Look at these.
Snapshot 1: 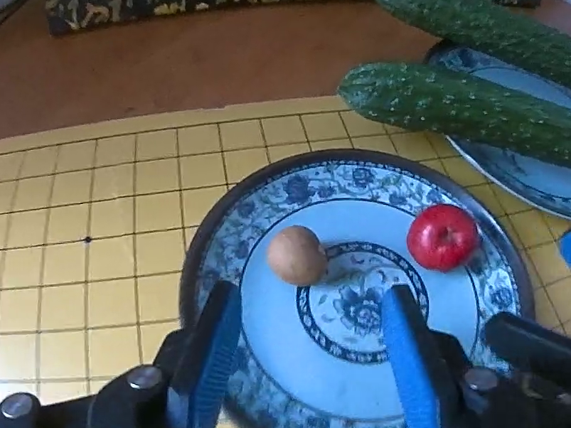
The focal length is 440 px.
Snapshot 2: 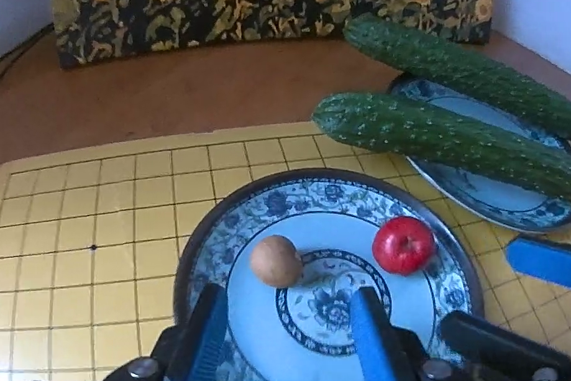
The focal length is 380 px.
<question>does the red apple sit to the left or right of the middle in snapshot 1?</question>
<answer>Right.</answer>
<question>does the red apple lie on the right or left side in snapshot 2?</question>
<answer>Right.</answer>
